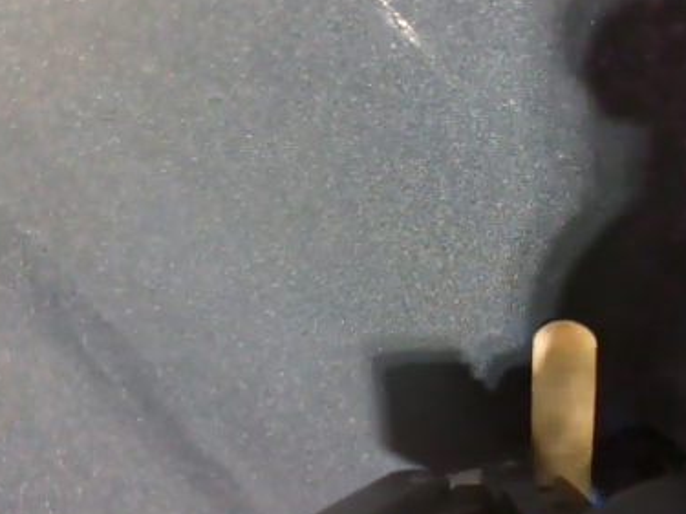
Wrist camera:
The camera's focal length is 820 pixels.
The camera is 19.1 centimetres above the table.
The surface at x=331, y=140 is 0.0 centimetres above the table.
